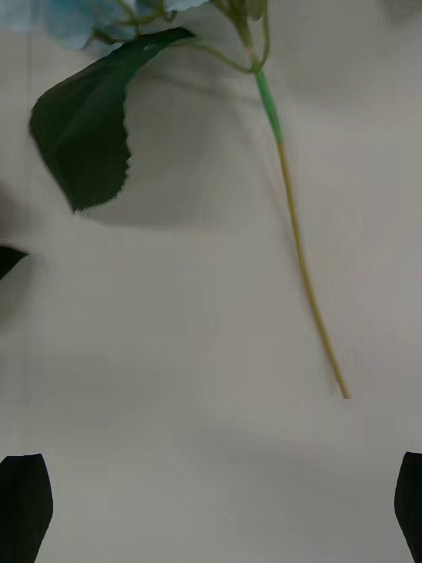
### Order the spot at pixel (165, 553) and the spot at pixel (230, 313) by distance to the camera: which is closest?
the spot at pixel (230, 313)

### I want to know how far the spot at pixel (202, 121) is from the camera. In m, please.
0.191 m

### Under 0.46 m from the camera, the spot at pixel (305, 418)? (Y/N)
Y

